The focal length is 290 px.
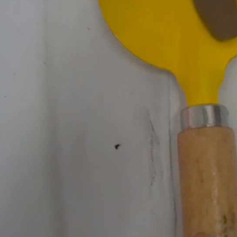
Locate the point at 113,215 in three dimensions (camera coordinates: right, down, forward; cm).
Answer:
(-0.1, 4.1, 13.6)

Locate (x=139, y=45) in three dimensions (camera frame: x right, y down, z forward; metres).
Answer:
(0.009, -0.027, 0.123)

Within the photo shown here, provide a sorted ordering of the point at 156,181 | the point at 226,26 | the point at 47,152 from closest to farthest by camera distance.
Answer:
the point at 226,26 → the point at 156,181 → the point at 47,152

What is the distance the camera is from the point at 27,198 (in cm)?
15.6

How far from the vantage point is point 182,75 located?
11.5cm

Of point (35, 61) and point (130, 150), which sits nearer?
point (130, 150)

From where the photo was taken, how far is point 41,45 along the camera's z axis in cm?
15.3

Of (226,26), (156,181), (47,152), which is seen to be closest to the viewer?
(226,26)

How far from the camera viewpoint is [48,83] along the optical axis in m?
0.151

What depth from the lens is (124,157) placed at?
0.439 feet

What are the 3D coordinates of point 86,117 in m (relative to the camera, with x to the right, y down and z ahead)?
(-0.012, 0.000, 0.142)

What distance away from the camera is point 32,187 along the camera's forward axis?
0.155m

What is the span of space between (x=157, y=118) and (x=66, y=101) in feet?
0.142

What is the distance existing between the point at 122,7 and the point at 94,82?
0.033 m

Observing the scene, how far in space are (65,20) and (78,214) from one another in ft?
0.267

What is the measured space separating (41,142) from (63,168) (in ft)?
0.051

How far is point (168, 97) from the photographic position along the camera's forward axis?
125mm

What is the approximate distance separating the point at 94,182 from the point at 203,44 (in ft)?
0.243

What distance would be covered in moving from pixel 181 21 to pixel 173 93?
0.027 meters

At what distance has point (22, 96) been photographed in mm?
158

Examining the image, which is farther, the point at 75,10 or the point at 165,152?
the point at 75,10

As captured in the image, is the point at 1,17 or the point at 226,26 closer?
the point at 226,26

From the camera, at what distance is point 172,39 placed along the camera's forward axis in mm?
118
